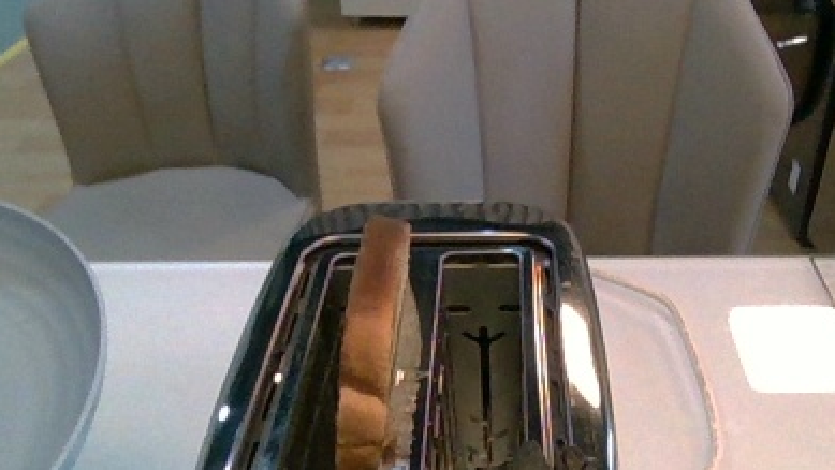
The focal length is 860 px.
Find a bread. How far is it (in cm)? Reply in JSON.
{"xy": [365, 432], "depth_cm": 31.6}
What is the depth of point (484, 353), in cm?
45.2
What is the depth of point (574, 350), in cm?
35.7
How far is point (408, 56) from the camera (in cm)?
102.9
